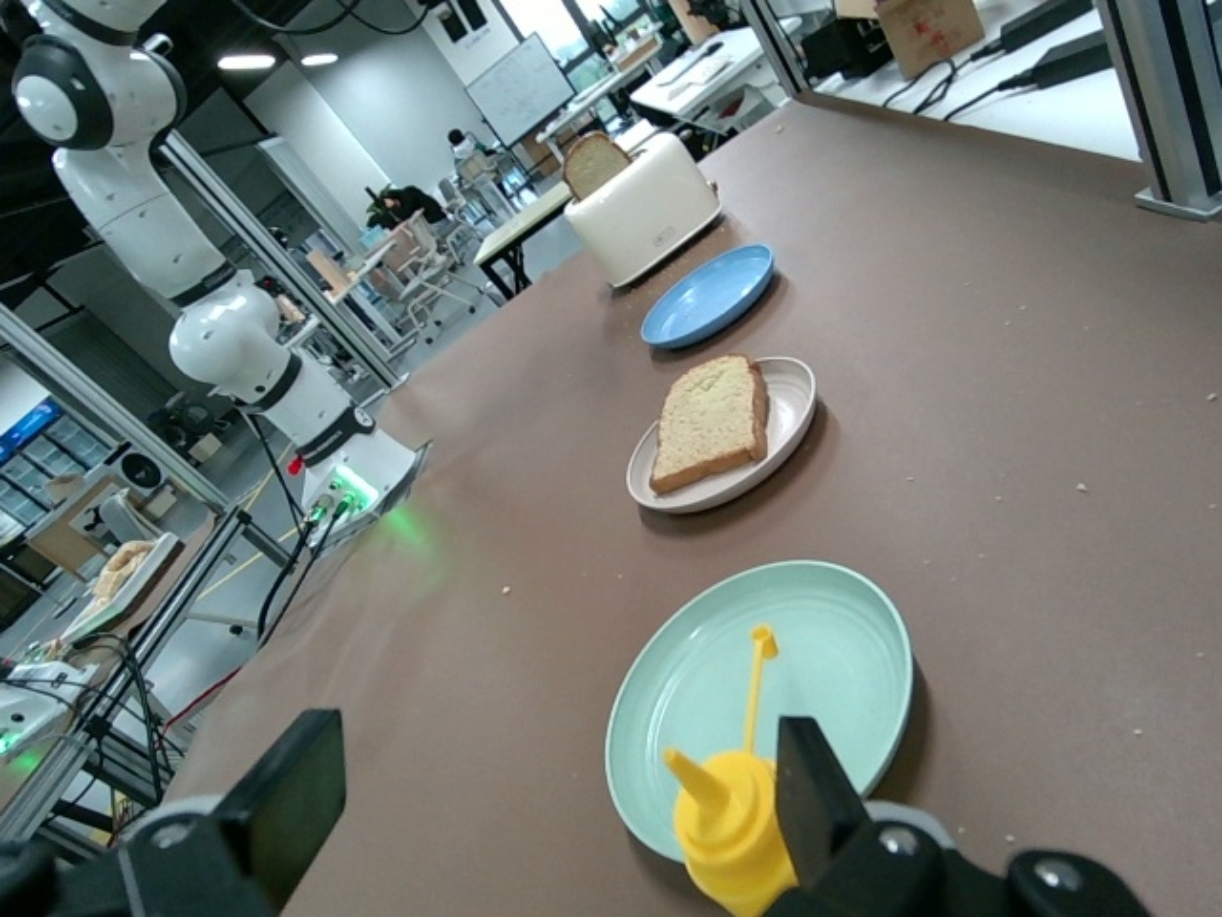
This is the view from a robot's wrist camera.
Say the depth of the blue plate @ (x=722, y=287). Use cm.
96.6
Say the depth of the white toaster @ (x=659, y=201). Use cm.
119.4
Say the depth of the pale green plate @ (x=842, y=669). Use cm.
42.8
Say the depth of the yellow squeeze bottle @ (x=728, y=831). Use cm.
22.6
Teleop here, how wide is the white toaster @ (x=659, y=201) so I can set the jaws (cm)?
15.1
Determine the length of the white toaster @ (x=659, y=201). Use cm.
22.2
